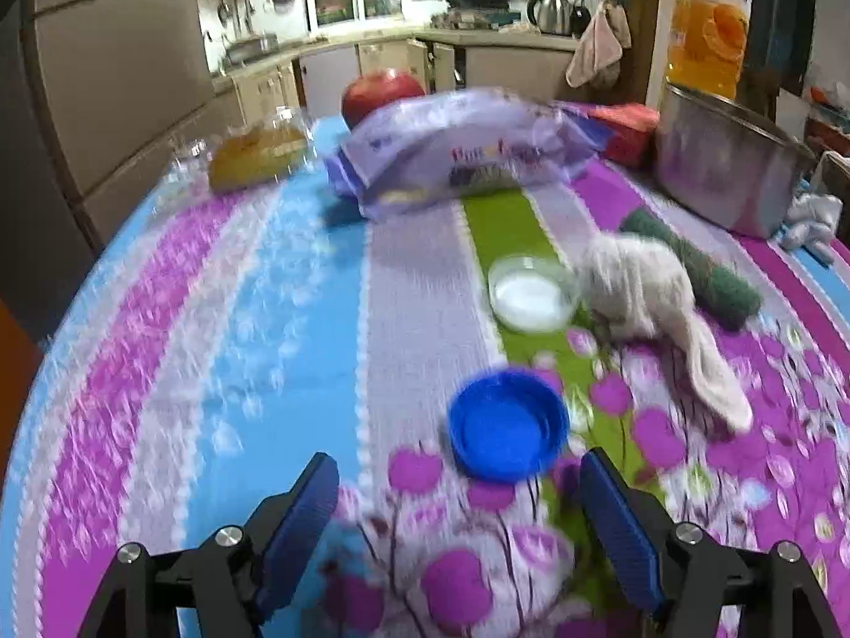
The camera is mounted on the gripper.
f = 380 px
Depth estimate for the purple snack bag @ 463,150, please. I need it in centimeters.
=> Looking through the camera, the purple snack bag @ 463,150 is about 20.1 centimeters away.
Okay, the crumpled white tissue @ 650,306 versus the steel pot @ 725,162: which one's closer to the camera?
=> Of the crumpled white tissue @ 650,306 and the steel pot @ 725,162, the lower depth value goes to the crumpled white tissue.
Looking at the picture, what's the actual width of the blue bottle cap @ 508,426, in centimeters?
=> The physical width of the blue bottle cap @ 508,426 comes out to 4.1 centimeters.
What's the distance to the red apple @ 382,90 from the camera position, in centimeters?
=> The red apple @ 382,90 is at a depth of 26.7 centimeters.
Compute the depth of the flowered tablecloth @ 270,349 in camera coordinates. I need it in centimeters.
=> The flowered tablecloth @ 270,349 has a depth from the camera of 15.8 centimeters.
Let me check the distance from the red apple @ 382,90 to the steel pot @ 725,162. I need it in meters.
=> The Euclidean distance from the red apple @ 382,90 to the steel pot @ 725,162 measures 0.282 meters.
